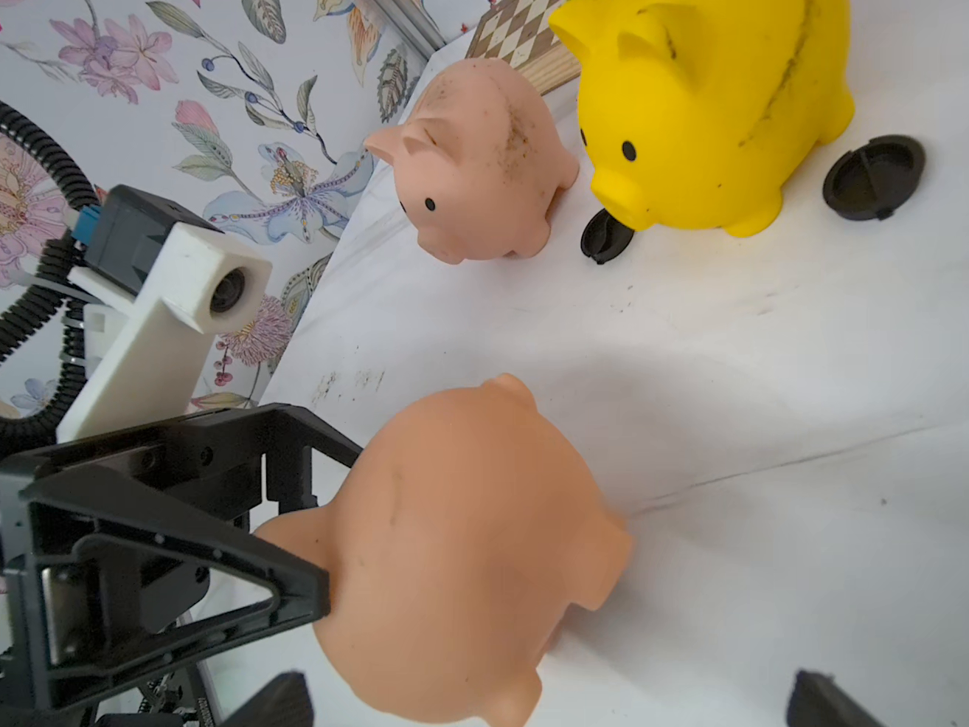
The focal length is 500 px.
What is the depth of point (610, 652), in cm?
20.8
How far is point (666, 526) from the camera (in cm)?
21.3
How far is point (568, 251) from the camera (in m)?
0.33
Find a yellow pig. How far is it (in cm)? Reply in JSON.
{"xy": [710, 114], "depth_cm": 17.8}
